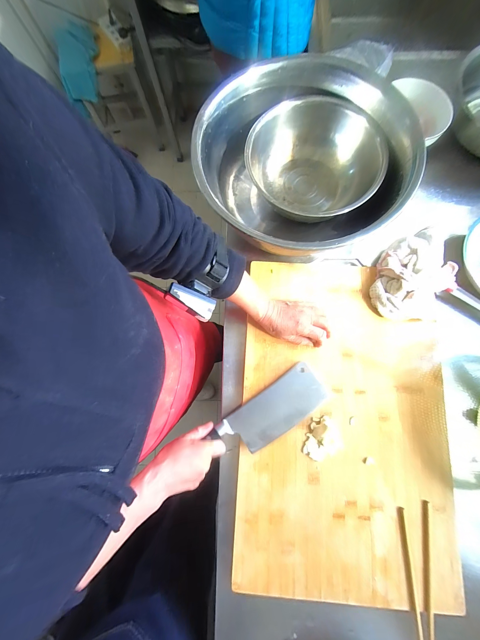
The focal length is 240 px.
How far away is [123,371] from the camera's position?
0.503 feet

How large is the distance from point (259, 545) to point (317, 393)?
261 millimetres

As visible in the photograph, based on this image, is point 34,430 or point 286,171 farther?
point 286,171

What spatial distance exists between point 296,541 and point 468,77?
99.4cm

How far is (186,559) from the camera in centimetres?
49.1

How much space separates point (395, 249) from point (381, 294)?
0.092 meters

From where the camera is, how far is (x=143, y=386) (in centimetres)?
17.0

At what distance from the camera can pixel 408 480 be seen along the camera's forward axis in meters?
0.387

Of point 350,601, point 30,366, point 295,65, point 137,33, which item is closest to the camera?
point 30,366

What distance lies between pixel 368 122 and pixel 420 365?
0.440 metres

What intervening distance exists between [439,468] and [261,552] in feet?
1.057

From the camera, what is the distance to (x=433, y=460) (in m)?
0.392

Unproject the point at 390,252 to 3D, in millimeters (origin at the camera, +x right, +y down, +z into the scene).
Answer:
(281, -126, 439)

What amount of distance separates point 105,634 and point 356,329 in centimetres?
64.8

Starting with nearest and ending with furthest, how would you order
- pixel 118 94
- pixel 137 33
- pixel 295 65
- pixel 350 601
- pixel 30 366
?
pixel 30 366 < pixel 350 601 < pixel 295 65 < pixel 137 33 < pixel 118 94

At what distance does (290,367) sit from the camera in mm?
429

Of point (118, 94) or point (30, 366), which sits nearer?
point (30, 366)

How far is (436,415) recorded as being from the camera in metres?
0.409

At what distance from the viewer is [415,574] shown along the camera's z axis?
367 mm

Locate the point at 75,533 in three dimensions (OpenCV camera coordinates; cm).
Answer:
(-10.1, 13.1, 14.4)

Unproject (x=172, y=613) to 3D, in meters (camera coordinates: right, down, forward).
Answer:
(-0.118, 0.513, 0.410)

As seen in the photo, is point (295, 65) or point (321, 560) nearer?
point (321, 560)

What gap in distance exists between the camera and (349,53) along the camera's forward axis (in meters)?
0.511
